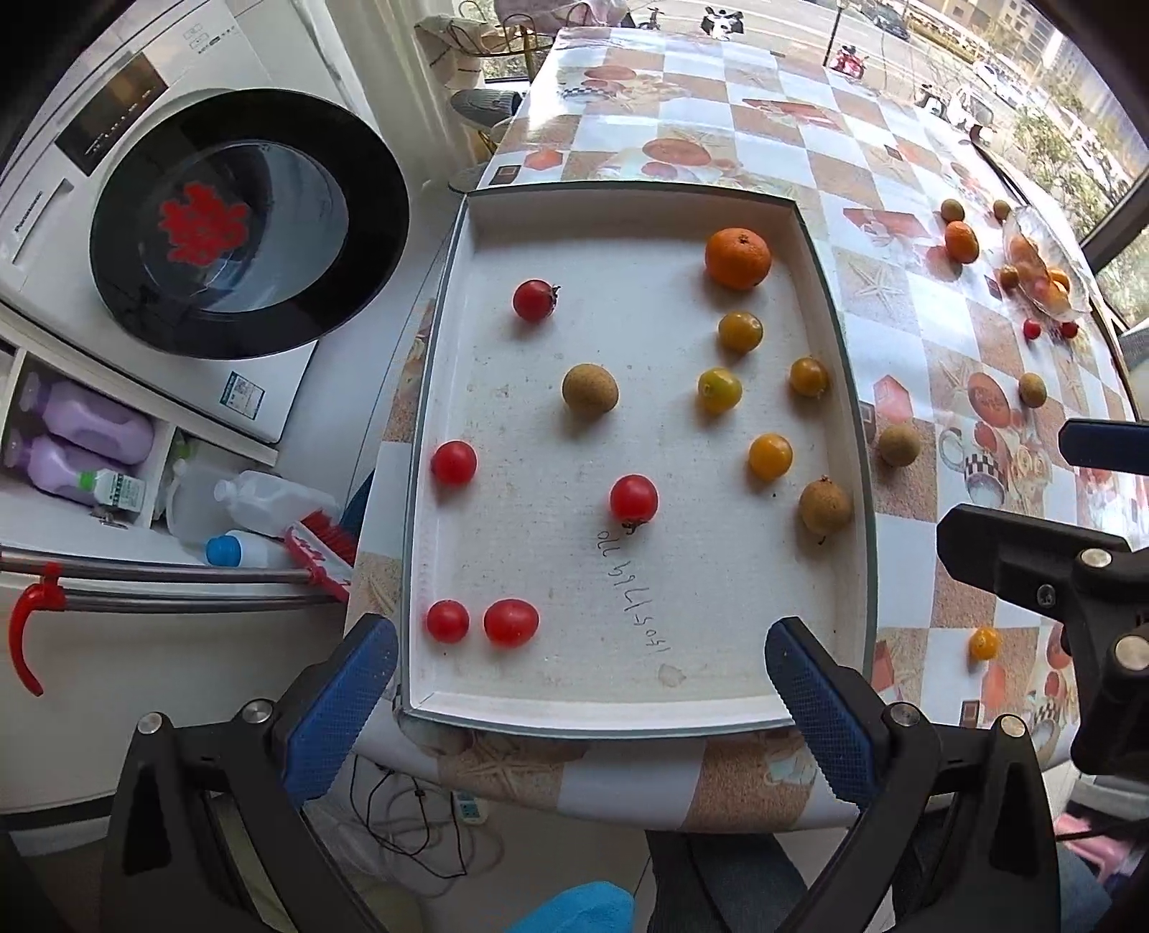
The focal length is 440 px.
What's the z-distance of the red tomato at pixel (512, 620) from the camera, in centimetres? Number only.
18.3
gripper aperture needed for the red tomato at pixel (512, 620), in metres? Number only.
0.024
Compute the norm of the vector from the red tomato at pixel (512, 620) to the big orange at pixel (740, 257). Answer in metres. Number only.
0.218
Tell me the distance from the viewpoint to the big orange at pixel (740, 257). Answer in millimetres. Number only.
205
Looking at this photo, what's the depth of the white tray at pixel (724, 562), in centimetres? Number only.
20.0
